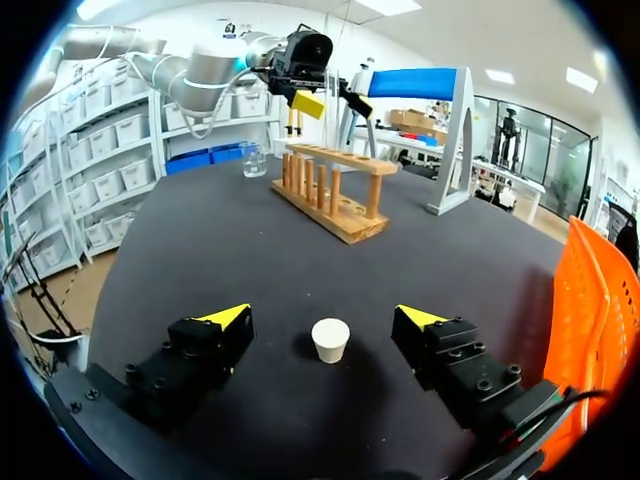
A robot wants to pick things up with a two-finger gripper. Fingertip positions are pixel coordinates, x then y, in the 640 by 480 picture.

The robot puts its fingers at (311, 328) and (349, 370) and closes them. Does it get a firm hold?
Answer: Yes

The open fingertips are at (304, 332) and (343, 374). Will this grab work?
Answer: Yes

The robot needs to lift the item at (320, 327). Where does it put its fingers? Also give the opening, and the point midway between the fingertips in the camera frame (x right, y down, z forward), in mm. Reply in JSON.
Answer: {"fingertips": [[296, 345], [362, 348]], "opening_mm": 42, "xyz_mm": [3, 71, 118]}

